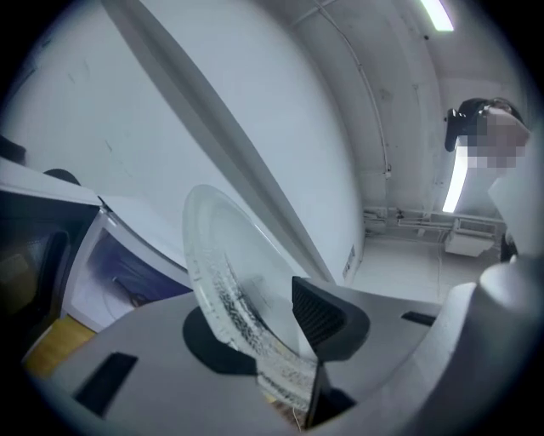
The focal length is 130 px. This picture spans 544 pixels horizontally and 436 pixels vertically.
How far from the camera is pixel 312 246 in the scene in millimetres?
1118

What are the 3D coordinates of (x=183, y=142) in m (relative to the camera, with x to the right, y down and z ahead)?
(-0.458, -0.373, 0.513)

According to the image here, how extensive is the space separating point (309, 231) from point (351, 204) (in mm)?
1171

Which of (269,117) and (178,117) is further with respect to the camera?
(269,117)

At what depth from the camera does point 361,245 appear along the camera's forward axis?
2.604m

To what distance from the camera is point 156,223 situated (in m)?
0.478

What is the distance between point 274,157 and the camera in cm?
70.5

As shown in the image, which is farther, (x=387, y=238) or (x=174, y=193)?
(x=387, y=238)

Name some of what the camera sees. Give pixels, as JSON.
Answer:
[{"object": "ribbed glass plate", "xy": [222, 255]}]

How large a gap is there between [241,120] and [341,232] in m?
1.570

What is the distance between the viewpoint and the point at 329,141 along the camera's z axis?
3.825ft

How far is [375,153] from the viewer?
1.533 metres

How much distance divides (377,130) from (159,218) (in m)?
2.434

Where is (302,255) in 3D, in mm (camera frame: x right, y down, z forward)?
(281, 396, 1251)

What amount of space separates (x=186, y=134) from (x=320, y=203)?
1068 mm

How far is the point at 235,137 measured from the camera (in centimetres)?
62.2

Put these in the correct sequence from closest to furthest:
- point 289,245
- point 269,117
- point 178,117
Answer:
point 178,117
point 269,117
point 289,245

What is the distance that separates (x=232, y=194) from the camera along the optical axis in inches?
28.68
